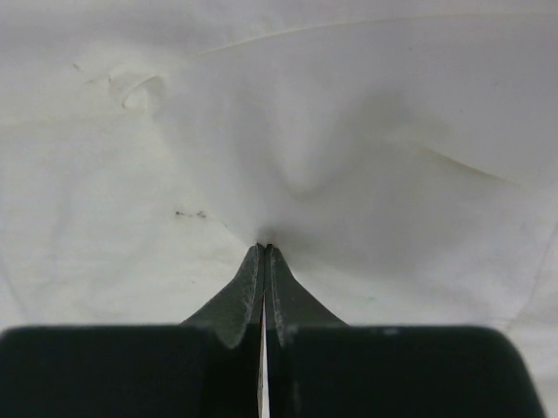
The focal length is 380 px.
How far does the camera sit from pixel <493, 125>? Reply in plain English.
Answer:
From where the picture was taken, pixel <493, 125> is about 0.148 m away.
What depth does the camera see pixel <191, 250> at? Reply in plain English.
Answer:
From the viewpoint of this photo, pixel <191, 250> is 0.209 m away.
What's the length of the vector from pixel <109, 171> to pixel <493, 125>? Reply in plain English.
Answer:
distance from pixel <109, 171> to pixel <493, 125> is roughly 0.177 m
How far is pixel <109, 171> from where the picture was taken? Reply in plain English.
Answer:
As far as I can tell, pixel <109, 171> is 0.194 m from the camera.
distance camera pixel <327, 191>
Reply in plain English.
Answer:
The depth of pixel <327, 191> is 0.174 m.
Which one's further back, pixel <44, 99> or pixel <540, 103>? Reply in plain English.
Answer:
Of the pair pixel <44, 99> and pixel <540, 103>, the one farther out is pixel <44, 99>.
